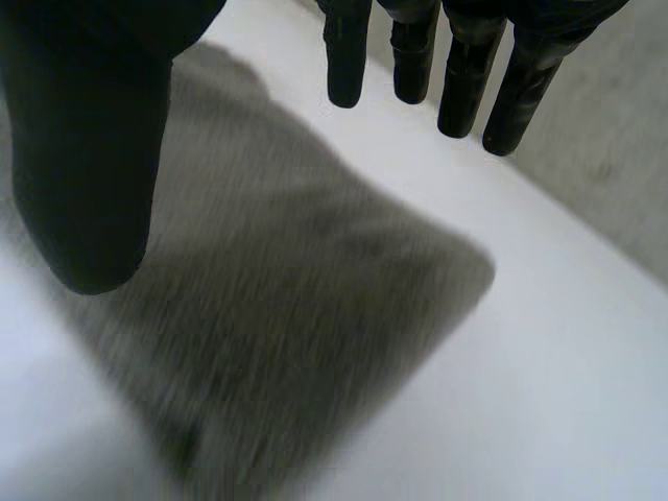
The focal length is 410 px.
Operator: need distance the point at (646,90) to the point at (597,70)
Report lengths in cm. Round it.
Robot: ~7 centimetres
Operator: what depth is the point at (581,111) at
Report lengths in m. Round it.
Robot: ~0.59 metres
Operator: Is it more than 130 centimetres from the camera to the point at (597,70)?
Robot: No
